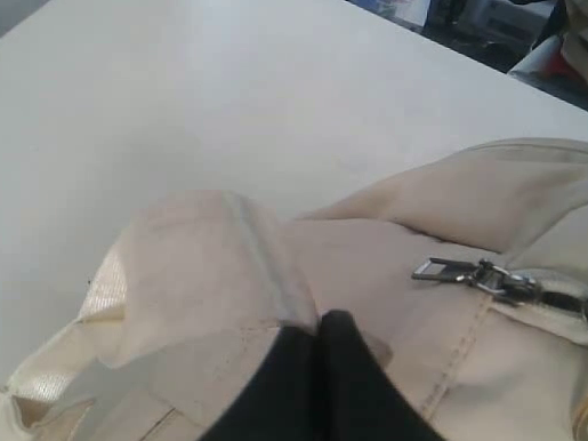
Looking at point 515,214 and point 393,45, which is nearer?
point 515,214

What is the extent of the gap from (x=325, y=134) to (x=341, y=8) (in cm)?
19.2

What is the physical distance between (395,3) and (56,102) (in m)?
1.21

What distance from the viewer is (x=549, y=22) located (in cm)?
92.6

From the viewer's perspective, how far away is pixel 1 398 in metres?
0.32

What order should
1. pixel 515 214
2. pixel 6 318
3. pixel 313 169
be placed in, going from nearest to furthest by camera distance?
pixel 515 214 < pixel 6 318 < pixel 313 169

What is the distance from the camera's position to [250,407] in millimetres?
80

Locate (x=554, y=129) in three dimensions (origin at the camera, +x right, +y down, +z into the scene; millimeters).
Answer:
(249, -87, 532)

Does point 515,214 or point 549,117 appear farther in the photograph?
point 549,117

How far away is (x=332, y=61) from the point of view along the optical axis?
0.54 meters

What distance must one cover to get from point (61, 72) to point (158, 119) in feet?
0.32

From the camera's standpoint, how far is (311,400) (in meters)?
0.09

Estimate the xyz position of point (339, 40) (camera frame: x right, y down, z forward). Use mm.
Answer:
(47, -183, 565)

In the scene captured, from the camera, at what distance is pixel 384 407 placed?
0.08m

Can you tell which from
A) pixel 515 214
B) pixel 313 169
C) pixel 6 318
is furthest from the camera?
pixel 313 169

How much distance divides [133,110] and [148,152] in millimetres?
49

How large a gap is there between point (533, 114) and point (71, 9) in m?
0.45

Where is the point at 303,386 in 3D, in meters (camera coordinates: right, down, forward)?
(0.001, 0.025, 0.086)

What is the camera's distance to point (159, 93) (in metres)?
0.49

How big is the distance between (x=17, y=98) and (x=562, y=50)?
801mm

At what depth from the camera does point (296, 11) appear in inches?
22.98

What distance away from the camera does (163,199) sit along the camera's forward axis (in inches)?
16.59

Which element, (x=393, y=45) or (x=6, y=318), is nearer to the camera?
(x=6, y=318)
